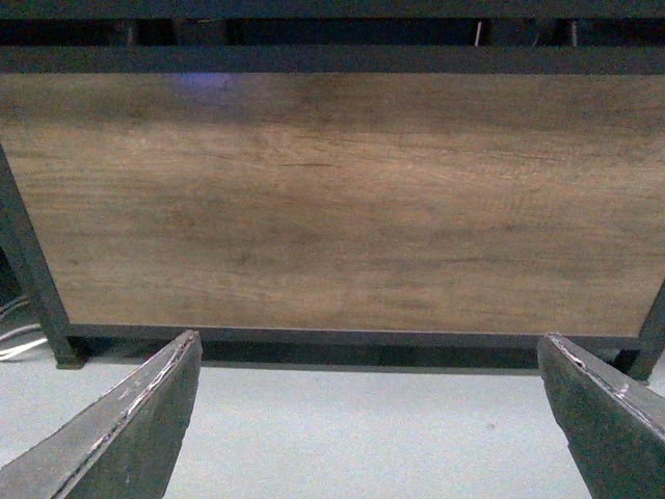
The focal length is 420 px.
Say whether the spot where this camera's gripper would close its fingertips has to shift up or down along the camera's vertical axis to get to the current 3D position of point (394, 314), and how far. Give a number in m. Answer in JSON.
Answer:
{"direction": "down", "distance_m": 0.071}

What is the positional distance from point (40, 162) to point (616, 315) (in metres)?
0.844

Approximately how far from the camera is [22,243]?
1.938ft

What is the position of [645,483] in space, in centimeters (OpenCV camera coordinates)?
(5.4, 3.9, 7.1)

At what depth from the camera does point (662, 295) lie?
0.598m

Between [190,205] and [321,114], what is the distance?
21.5 cm

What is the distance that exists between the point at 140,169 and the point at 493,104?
0.440m

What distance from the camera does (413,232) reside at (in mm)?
565

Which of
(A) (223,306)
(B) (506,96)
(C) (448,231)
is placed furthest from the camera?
(A) (223,306)

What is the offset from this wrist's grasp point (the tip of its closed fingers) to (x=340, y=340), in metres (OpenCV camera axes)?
(0.005, 0.116, 0.567)

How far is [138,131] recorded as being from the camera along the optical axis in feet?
1.654

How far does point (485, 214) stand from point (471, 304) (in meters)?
0.151

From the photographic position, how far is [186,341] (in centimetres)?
9.4

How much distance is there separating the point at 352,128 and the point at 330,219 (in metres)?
0.127

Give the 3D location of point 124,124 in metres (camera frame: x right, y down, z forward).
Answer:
(-0.253, -0.159, 0.500)

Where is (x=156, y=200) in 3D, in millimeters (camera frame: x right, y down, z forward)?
(-236, -73, 554)

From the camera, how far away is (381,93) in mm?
464

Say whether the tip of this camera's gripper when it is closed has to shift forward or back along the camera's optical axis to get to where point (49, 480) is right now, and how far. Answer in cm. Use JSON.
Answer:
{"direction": "back", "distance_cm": 4.2}

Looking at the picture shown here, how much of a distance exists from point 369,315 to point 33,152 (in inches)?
20.00

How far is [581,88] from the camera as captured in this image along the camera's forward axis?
459 mm

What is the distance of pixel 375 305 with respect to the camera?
637 millimetres

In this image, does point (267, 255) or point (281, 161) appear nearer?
point (281, 161)

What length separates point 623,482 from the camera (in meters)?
0.075

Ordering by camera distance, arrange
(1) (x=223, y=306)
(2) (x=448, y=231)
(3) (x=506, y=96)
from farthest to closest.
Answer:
(1) (x=223, y=306)
(2) (x=448, y=231)
(3) (x=506, y=96)

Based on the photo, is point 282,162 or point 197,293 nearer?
point 282,162

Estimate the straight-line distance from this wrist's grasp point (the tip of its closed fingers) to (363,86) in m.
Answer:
0.421

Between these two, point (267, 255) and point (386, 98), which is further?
point (267, 255)
